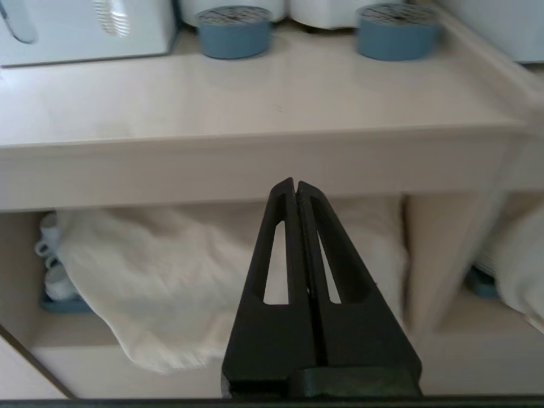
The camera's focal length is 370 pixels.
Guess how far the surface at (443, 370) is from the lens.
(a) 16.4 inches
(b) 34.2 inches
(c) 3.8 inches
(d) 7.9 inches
b
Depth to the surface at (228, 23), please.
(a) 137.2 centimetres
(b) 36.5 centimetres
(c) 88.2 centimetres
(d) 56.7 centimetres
d
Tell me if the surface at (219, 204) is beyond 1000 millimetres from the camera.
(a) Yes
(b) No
b
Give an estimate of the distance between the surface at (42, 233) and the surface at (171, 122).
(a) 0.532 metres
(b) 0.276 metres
a
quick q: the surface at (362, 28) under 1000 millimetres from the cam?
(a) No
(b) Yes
b
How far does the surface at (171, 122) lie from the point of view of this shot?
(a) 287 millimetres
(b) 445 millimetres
b
